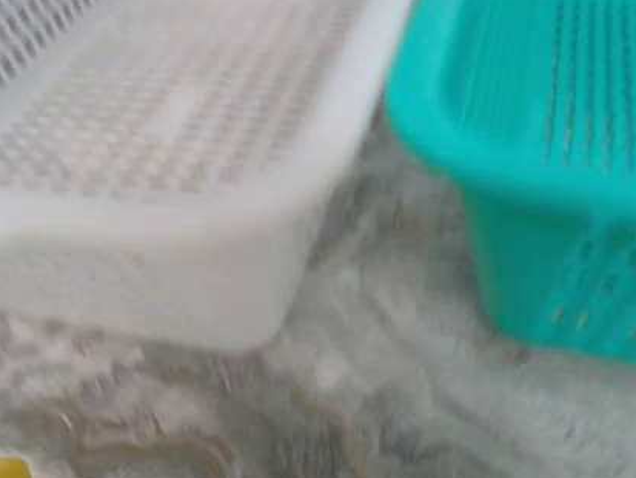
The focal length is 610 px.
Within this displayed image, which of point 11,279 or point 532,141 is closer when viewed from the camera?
point 11,279

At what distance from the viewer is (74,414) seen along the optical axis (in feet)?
0.671

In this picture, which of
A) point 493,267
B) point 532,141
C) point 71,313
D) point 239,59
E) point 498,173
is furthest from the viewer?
point 239,59

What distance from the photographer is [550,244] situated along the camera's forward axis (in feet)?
0.472

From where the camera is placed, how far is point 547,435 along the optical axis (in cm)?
18.7

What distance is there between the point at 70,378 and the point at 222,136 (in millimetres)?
140

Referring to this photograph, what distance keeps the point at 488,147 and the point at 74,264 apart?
11.1 centimetres

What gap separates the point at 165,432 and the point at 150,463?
0.036 feet

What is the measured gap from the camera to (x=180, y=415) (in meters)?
0.201

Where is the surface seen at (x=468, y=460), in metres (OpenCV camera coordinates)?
(0.047, 0.068, 0.183)

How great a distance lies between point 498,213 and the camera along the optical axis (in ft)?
0.466

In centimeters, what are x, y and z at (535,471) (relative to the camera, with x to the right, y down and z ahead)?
(6.6, 7.1, 18.0)

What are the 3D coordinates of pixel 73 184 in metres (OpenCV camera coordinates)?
(-0.116, -0.026, 0.288)

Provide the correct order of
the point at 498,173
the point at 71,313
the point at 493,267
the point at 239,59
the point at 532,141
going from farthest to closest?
the point at 239,59 → the point at 532,141 → the point at 71,313 → the point at 493,267 → the point at 498,173

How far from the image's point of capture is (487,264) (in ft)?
0.572

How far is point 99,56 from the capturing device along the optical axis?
36.9 cm

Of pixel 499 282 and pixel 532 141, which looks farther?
pixel 532 141

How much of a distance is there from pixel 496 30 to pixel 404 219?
0.081 m

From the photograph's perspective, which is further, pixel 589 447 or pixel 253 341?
pixel 253 341

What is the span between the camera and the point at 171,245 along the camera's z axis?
0.116m

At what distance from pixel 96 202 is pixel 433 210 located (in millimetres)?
166

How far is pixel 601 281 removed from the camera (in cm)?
15.2

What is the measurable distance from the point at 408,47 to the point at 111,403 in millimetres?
151
